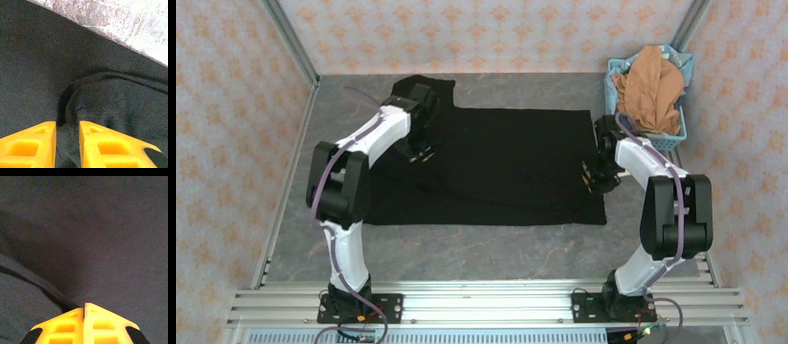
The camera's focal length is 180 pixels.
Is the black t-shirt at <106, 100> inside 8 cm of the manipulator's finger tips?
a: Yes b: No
a
